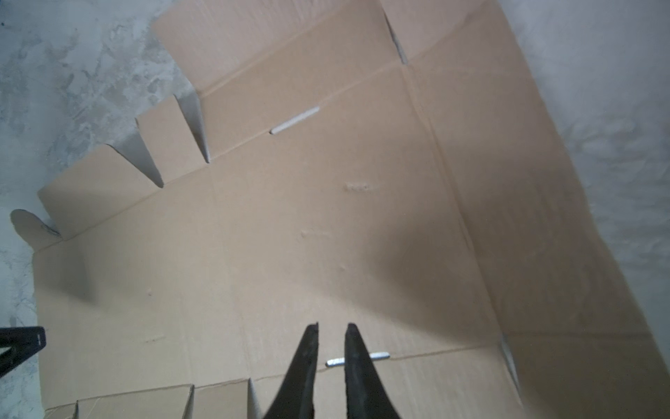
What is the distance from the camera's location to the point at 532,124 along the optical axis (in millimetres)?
117

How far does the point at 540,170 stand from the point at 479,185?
0.027m

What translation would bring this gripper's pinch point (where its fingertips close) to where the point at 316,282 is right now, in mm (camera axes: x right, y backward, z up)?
(-8, -55, 5)

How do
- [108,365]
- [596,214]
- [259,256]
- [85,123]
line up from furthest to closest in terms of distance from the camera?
[85,123]
[108,365]
[259,256]
[596,214]

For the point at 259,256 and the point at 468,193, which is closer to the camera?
the point at 468,193

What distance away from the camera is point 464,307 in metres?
0.122

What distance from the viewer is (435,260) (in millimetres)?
128

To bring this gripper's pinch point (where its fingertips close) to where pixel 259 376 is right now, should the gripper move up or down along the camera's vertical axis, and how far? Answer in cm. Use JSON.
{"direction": "down", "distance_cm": 5.7}

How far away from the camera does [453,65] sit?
0.131m

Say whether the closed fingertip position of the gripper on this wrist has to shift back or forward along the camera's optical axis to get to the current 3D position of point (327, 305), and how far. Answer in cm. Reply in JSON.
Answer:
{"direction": "forward", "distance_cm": 5.2}

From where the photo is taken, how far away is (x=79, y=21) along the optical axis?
10.36 inches

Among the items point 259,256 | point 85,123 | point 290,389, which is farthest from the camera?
point 85,123

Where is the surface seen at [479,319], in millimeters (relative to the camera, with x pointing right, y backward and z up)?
(75, -120, -54)

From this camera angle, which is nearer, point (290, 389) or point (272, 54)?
point (290, 389)

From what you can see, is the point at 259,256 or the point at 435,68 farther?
the point at 259,256

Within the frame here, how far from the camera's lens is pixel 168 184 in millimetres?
199

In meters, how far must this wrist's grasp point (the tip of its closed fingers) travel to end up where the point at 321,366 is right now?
0.066

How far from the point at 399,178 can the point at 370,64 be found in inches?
2.77

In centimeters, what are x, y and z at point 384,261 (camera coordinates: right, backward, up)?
(3.1, -13.7, -3.0)

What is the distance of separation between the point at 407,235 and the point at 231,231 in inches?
4.89

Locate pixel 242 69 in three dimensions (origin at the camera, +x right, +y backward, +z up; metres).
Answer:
(-0.069, -0.181, 0.099)

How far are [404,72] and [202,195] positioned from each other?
166 millimetres

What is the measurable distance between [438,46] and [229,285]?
0.198 m

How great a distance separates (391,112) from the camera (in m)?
0.141

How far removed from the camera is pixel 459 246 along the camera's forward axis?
12.5cm

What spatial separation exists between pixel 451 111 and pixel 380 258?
0.086 metres

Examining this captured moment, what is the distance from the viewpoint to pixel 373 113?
145 millimetres
